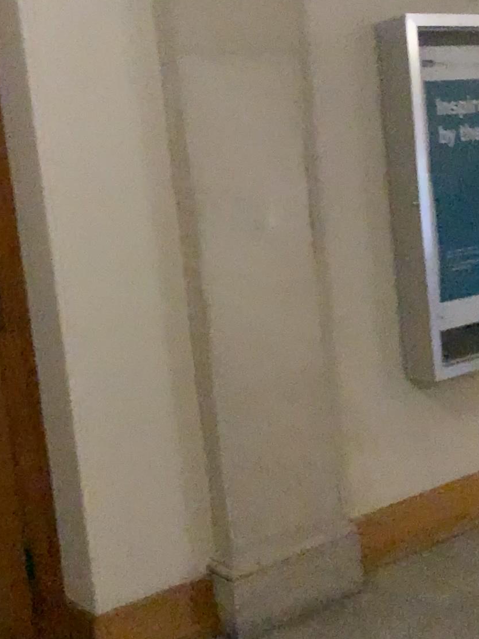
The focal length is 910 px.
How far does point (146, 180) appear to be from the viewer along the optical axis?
3147 millimetres

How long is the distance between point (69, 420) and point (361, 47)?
1903 millimetres

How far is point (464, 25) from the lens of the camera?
3920mm

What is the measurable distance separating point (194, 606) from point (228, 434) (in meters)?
0.64

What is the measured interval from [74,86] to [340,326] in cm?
144

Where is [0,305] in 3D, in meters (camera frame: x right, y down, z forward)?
(-0.82, -0.05, 3.11)

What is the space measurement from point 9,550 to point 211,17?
6.49ft

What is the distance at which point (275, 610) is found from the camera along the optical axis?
133 inches

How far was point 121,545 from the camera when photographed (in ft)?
10.3

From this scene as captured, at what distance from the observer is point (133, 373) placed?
10.3ft

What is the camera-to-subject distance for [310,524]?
3.49m

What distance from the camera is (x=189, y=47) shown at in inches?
121

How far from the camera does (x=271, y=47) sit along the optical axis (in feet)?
10.8

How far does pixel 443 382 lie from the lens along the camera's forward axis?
13.2 ft

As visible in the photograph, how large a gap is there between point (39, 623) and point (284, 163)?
1.87 m

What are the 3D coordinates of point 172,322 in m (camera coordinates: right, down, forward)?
(-0.24, 0.01, 3.23)

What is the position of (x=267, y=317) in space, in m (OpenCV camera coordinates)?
(0.10, -0.01, 3.33)
